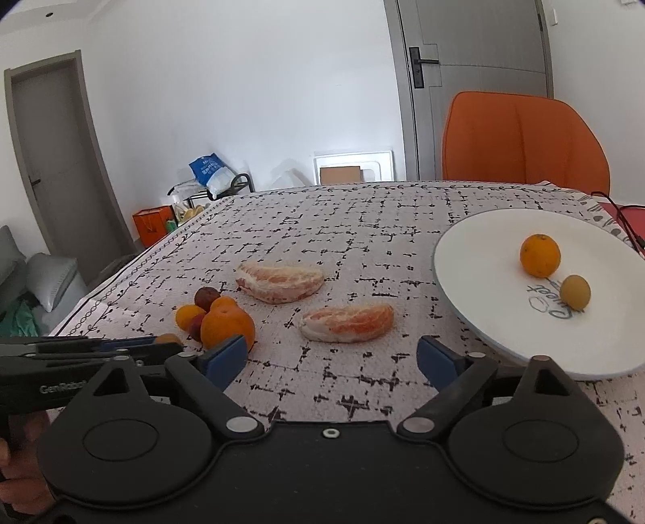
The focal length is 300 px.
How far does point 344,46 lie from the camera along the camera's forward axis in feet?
4.218

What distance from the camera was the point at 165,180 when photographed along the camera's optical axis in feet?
6.744

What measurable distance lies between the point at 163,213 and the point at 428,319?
2305mm

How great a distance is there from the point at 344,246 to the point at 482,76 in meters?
1.491

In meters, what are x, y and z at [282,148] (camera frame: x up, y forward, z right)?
(0.715, 1.716, -0.295)

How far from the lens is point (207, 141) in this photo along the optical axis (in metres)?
1.805

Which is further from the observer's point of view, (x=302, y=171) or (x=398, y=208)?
(x=302, y=171)

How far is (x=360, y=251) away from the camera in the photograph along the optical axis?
292mm

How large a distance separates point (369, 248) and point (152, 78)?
7.530 ft

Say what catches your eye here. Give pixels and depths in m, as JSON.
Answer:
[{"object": "orange chair", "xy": [524, 141], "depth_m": 0.584}, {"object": "pomelo segment", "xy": [347, 318], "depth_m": 0.197}, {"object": "yellow-green fruit", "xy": [575, 292], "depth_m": 0.167}, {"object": "white plate", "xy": [483, 258], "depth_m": 0.232}]

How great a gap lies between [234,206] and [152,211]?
6.605ft

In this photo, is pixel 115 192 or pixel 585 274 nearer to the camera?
pixel 585 274

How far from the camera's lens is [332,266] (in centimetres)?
28.2

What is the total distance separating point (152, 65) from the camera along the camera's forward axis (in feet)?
5.006

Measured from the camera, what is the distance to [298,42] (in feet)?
4.345

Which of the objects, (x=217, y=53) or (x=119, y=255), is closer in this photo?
(x=217, y=53)

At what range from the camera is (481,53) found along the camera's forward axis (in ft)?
3.611

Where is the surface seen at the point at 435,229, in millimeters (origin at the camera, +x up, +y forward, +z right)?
(40, 308, 111)
